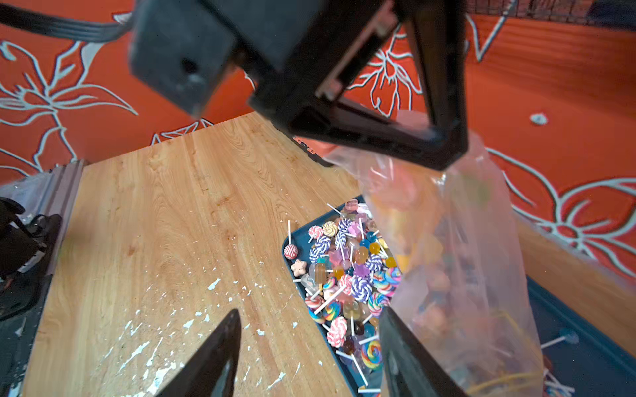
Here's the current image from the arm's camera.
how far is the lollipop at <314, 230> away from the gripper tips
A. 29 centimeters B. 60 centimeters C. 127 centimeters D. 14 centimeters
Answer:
A
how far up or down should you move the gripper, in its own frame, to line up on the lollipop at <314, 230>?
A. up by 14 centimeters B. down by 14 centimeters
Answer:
B
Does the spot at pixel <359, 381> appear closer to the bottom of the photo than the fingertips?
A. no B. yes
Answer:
B
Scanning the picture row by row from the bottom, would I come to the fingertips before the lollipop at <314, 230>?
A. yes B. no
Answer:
A
